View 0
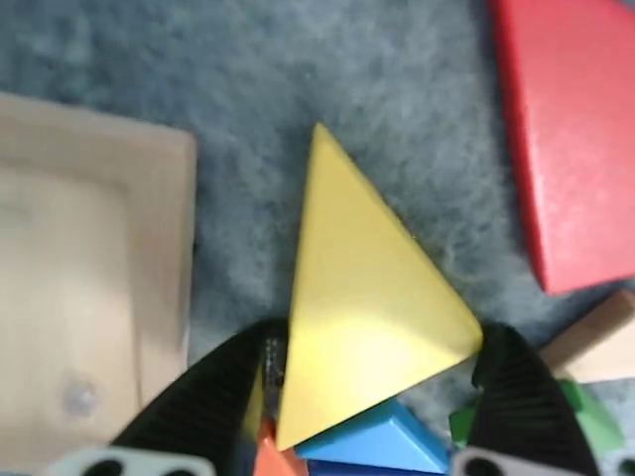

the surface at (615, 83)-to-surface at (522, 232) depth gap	1 in
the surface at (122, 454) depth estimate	3 in
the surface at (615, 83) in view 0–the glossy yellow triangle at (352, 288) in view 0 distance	2 in
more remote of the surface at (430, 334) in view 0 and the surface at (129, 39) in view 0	the surface at (430, 334) in view 0
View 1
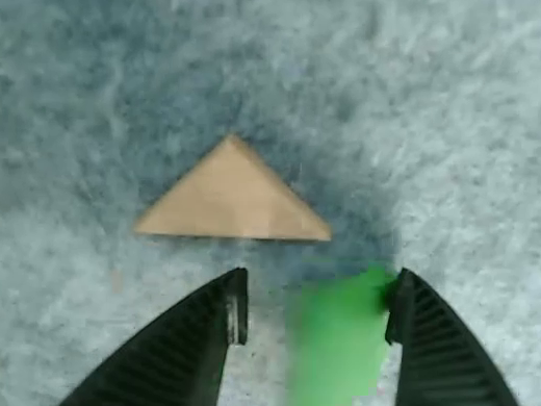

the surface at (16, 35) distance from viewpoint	4 in
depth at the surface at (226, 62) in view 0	3 in
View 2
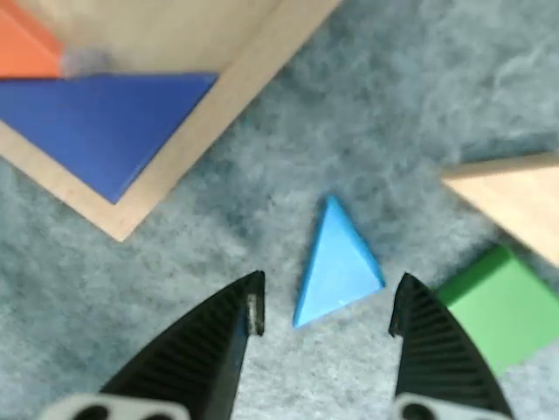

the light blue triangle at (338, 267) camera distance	5 in
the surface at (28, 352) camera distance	6 in
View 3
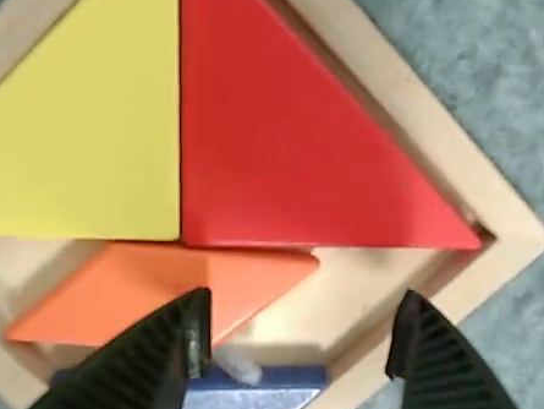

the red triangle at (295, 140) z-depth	5 in
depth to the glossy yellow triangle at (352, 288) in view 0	4 in
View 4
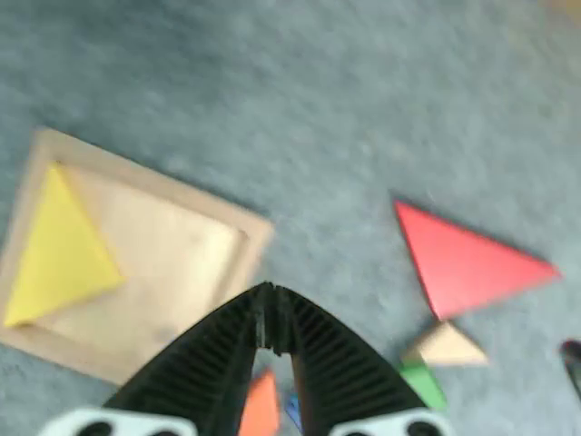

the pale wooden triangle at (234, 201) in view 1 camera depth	4 in
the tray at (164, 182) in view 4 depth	8 in
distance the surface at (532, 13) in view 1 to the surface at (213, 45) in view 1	3 in
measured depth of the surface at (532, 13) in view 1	4 in
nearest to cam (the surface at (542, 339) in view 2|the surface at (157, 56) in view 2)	the surface at (157, 56) in view 2
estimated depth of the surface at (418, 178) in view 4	8 in
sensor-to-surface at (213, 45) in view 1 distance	4 in
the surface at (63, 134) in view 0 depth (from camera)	3 in
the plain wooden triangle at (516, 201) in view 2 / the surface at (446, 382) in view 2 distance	2 in
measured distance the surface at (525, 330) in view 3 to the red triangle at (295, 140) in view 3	3 in
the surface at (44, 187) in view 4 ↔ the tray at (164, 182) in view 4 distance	2 in
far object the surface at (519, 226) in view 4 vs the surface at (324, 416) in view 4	the surface at (519, 226) in view 4
